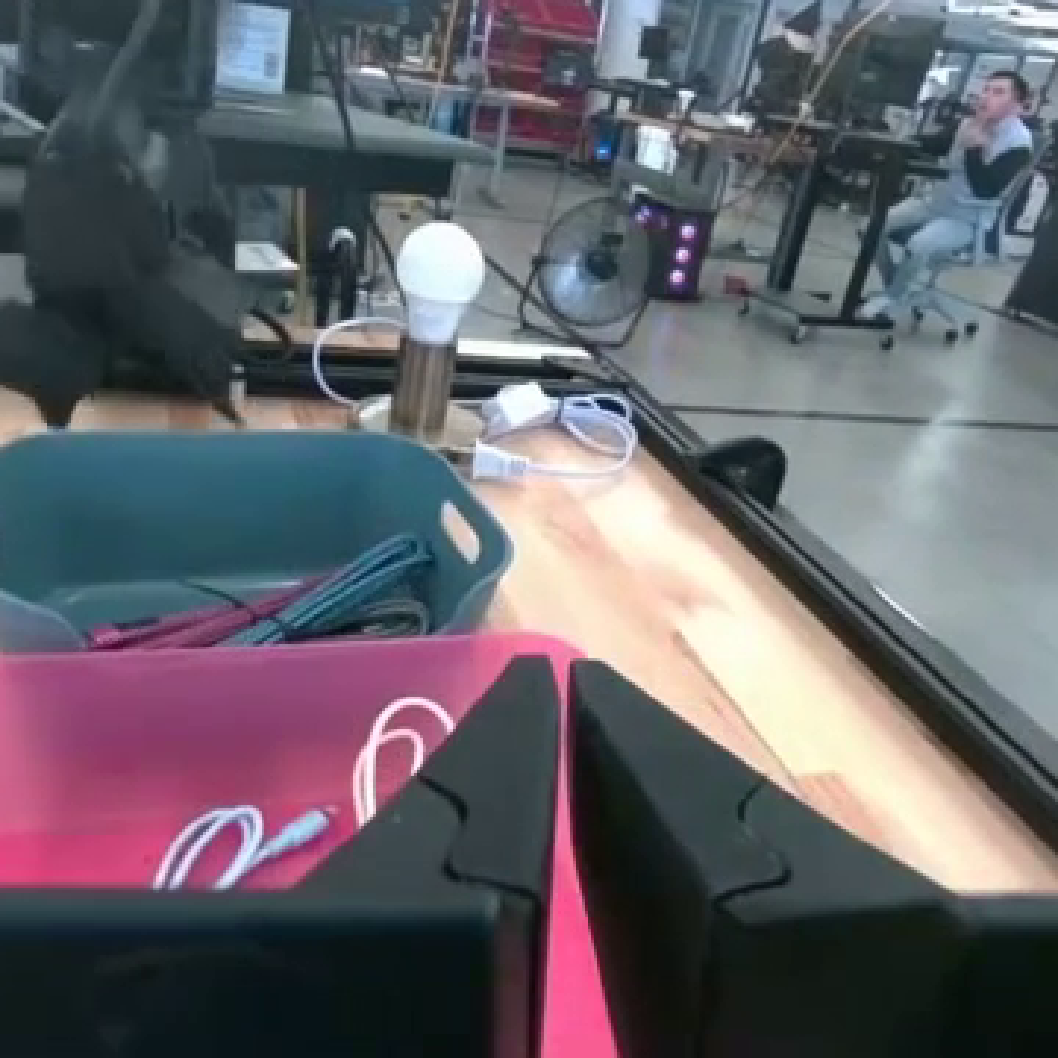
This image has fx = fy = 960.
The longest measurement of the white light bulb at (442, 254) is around 7.5 centimetres.
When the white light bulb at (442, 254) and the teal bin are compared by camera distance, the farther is the white light bulb.
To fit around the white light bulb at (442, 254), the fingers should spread 5.1 centimetres.
